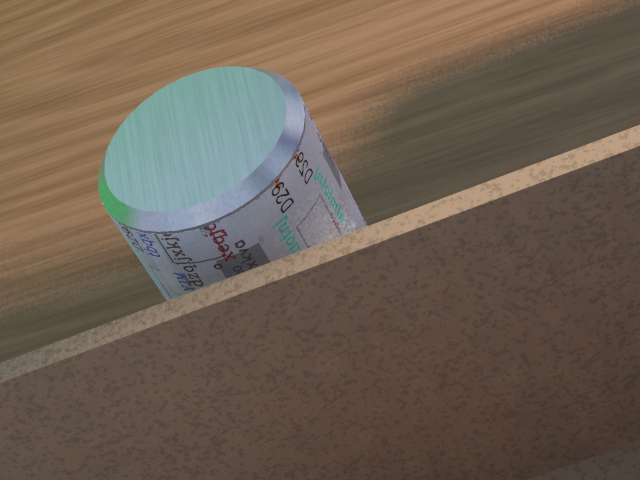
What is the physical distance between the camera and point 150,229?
461mm

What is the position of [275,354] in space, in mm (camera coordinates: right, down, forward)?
(-12, 31, 447)

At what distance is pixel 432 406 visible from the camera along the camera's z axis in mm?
471

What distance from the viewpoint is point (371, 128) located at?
63.9 centimetres

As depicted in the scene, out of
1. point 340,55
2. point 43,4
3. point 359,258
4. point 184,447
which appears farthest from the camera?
point 43,4

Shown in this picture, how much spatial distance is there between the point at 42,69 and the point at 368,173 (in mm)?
199

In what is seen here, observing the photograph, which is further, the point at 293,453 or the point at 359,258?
the point at 293,453

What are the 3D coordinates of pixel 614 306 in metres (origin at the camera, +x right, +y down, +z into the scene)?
(0.081, 0.018, 0.452)

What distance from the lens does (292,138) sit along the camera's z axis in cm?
46.3

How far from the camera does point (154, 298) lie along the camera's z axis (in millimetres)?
620

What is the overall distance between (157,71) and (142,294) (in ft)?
0.432

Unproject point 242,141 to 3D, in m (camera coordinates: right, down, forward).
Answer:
(-0.022, -0.028, 0.466)

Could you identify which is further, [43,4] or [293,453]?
[43,4]

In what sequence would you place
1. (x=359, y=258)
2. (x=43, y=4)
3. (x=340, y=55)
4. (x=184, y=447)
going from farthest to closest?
(x=43, y=4)
(x=340, y=55)
(x=184, y=447)
(x=359, y=258)

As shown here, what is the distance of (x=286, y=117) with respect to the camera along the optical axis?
46.6cm

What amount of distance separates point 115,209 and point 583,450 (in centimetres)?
15.8

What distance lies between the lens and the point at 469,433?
482mm

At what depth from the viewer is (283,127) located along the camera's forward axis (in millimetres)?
464

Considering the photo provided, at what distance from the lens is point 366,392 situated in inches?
18.22

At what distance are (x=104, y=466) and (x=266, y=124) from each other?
0.356ft

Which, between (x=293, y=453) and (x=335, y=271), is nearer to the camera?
(x=335, y=271)

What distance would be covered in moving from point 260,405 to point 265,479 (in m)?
0.034

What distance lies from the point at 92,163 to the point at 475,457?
0.263 meters
